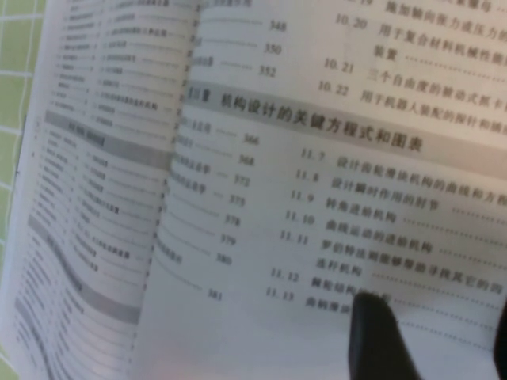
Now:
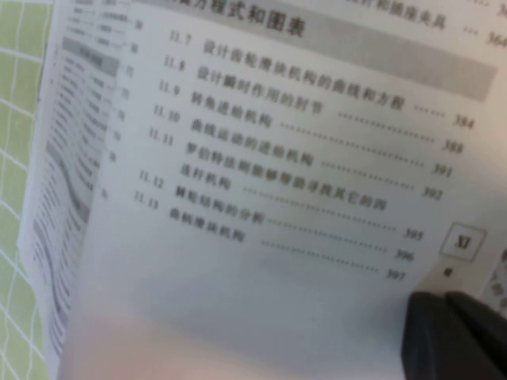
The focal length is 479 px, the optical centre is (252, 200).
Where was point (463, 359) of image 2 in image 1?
on the gripper
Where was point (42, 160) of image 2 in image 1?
[23, 234]
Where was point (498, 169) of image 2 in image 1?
out of view
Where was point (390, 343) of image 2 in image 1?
out of view
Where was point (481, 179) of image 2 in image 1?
out of view
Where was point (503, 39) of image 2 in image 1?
out of view
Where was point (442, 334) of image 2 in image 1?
on the gripper
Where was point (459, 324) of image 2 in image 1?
on the gripper
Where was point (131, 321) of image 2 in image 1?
out of view
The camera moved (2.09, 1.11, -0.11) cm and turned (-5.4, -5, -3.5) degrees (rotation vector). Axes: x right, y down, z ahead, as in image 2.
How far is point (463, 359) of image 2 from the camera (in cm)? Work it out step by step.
Same point in image 1: it moves with the camera, so can't triangulate
Depth by eye: about 8.5 cm
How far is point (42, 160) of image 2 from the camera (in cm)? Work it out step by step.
Same point in image 1: (23, 234)
Lens distortion: small
Corrected for the turn = (23, 234) rotated by (5.4, 5, 3.5) degrees = (72, 176)
Shift in x = 72 - 42 = 30 px
Pixels from centre = 72 - 252 = -180 px
Depth = (focal length * move right - pixels from centre * move ahead) / shift = (479 * 2.09 - (-180) * (-0.11)) / 30 = (1001.11 - 19.8) / 30 = 981.31 / 30 = 32.7 cm
